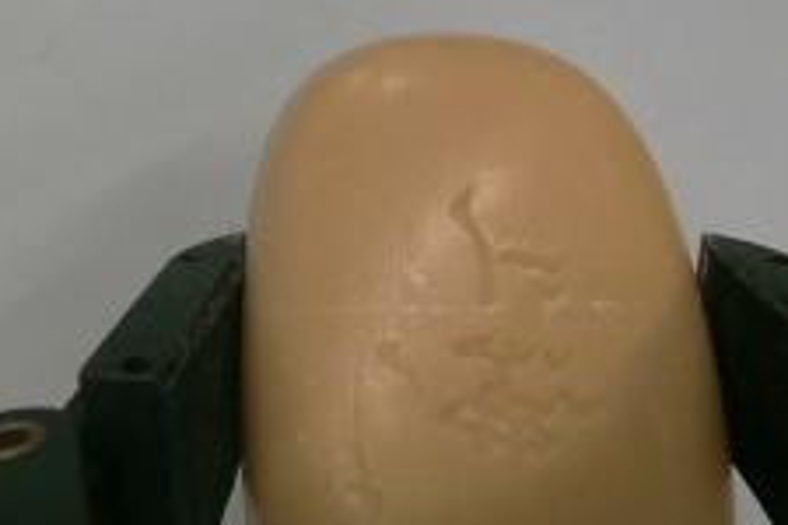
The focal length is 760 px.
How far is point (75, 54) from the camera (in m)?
0.187
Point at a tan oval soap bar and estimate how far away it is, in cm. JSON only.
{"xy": [492, 463], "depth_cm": 7.6}
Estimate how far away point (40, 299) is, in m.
0.158
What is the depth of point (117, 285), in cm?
16.0
